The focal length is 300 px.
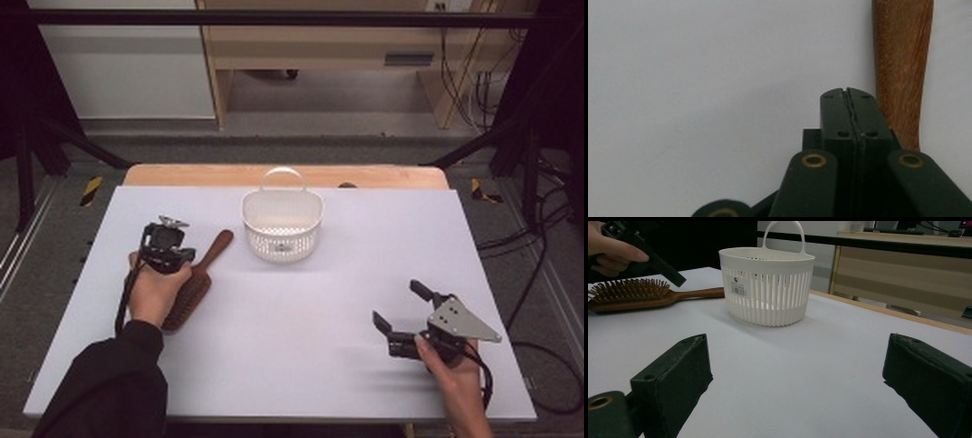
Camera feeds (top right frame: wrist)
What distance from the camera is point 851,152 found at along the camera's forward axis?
75 mm

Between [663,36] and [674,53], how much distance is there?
14 mm

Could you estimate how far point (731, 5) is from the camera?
167mm

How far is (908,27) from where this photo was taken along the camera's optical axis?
13.1 cm

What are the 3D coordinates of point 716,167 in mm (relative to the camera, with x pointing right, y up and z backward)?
(-28, -26, -137)

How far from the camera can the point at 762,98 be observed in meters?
0.145

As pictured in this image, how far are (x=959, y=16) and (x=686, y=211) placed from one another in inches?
6.52

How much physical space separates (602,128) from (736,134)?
0.065 meters

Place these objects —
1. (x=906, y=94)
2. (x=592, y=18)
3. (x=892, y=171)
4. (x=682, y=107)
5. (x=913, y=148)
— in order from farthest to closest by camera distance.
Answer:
(x=592, y=18)
(x=682, y=107)
(x=906, y=94)
(x=913, y=148)
(x=892, y=171)

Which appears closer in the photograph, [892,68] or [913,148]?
[913,148]

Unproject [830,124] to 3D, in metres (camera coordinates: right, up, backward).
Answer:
(0.014, -0.004, -0.082)

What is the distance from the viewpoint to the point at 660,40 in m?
0.165

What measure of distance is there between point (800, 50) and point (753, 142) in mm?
53

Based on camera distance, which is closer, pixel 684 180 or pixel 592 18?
pixel 684 180

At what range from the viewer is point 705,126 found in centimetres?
14.4

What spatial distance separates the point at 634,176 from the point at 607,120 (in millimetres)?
33

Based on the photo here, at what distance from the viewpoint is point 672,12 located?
170 mm

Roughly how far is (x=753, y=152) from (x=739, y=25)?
0.071 metres

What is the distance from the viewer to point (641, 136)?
0.146 m

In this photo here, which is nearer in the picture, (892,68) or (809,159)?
(809,159)

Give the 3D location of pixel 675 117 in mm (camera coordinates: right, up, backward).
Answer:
(-49, -4, -148)

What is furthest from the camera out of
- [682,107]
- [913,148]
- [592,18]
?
[592,18]

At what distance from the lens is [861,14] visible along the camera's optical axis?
0.155 metres
